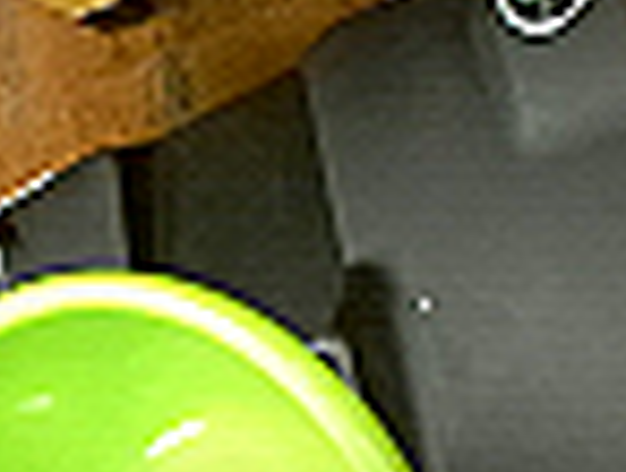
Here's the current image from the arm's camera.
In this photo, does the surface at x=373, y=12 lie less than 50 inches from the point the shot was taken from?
Yes
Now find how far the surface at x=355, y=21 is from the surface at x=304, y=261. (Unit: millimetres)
The distance is about 168 millimetres.
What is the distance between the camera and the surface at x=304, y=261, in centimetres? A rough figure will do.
I'd say 55 centimetres.
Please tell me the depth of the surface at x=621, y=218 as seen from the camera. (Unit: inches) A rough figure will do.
That's 17 inches.
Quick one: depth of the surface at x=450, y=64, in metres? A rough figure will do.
0.49 metres.
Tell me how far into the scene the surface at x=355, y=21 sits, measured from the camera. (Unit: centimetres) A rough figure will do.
About 54 centimetres.
